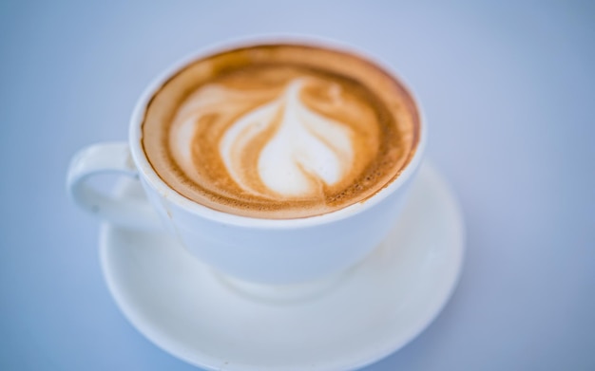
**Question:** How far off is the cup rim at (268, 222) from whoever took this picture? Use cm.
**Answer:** 24 cm.

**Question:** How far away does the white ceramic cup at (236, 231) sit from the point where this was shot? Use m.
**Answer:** 0.25 m.

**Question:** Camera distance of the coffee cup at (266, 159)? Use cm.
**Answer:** 28 cm.

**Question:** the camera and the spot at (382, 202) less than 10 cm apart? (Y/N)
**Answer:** N.

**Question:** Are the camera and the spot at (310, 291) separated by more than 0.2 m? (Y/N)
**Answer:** Y.

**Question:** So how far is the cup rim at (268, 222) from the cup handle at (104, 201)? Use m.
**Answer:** 0.08 m.

